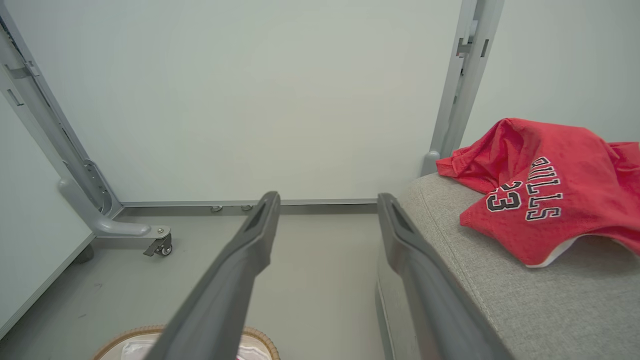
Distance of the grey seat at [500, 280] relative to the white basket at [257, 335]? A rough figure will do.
roughly 339 millimetres
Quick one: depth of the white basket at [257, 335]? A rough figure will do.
roughly 375 millimetres
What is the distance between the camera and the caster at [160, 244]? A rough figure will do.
roughly 664 millimetres
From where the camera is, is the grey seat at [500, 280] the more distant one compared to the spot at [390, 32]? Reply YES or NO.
NO
